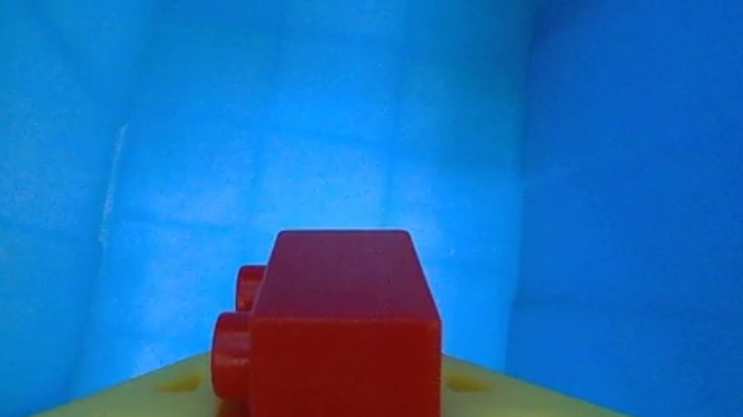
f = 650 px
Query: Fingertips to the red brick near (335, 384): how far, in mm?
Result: 32 mm
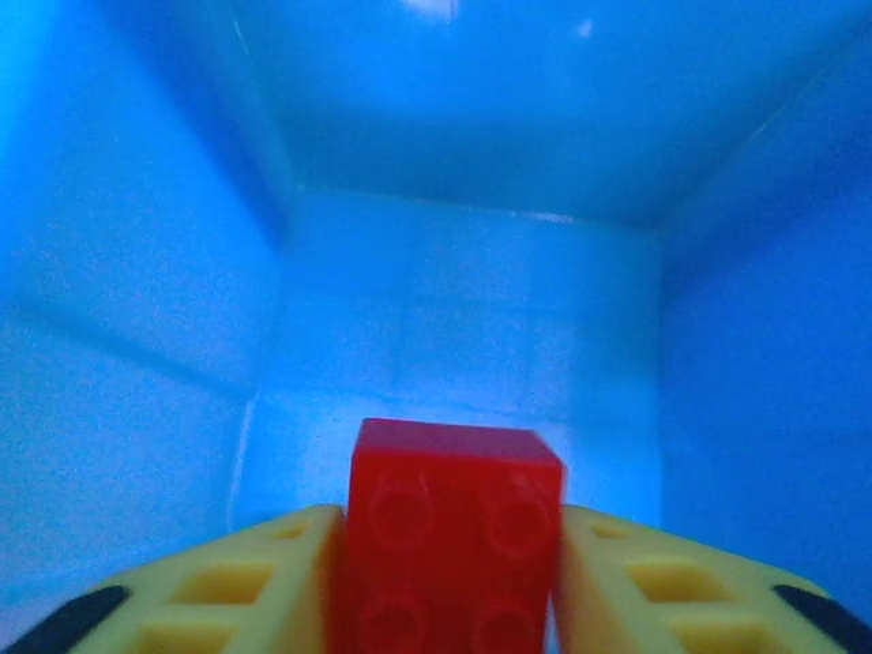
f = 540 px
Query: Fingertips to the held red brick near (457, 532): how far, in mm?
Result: 15 mm
